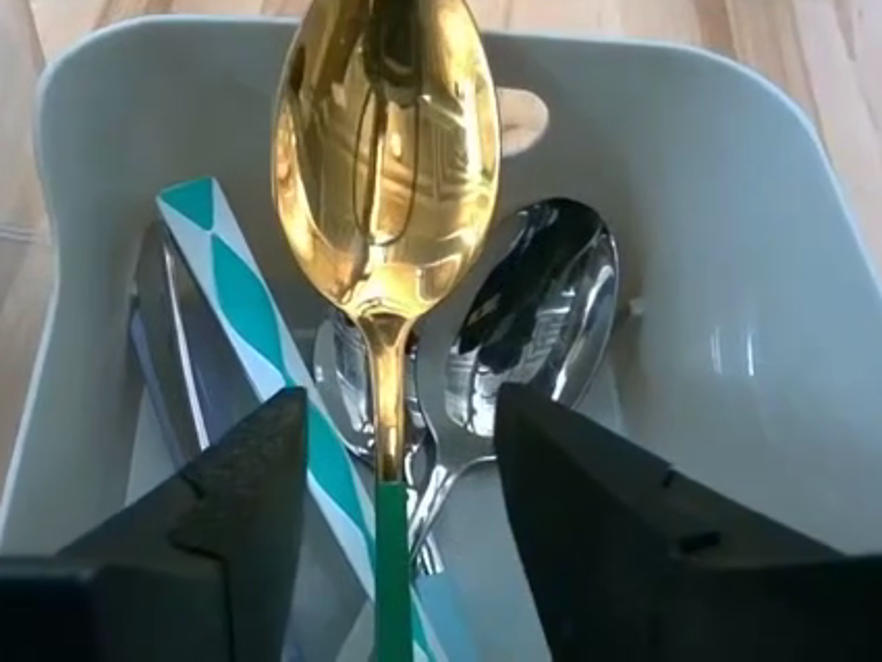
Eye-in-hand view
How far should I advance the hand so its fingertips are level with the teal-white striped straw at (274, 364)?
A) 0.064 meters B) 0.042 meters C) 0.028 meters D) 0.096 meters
C
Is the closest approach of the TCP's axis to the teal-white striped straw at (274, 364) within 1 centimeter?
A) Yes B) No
B
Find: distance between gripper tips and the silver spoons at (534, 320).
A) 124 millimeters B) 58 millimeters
B
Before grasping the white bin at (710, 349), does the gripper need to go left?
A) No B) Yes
A
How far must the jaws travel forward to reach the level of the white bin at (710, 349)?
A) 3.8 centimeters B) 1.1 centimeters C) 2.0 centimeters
A
